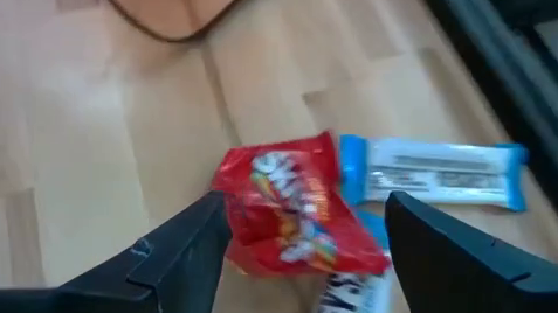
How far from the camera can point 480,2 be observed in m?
0.214

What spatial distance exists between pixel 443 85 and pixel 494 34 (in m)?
0.039

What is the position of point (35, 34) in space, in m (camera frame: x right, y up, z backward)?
(-0.127, 0.064, -0.195)

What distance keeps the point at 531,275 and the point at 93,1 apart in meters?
0.230

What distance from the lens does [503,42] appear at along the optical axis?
0.203 metres

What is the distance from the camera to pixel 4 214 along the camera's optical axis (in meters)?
0.160

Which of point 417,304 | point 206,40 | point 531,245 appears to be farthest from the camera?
point 206,40

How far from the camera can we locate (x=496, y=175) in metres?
0.178

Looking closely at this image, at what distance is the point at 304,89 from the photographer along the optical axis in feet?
0.652

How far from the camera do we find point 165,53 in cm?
19.9

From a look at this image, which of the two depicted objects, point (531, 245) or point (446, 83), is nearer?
point (531, 245)

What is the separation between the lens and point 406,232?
0.093 meters

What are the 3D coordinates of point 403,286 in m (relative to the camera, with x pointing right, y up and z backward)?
(0.031, -0.033, -0.097)

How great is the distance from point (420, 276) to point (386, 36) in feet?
0.543

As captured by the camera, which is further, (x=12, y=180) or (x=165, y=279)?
(x=12, y=180)

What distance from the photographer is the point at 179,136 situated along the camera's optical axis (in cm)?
18.2

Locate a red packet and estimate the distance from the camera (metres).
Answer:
(291, 224), 0.149 metres

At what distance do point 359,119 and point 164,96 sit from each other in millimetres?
99
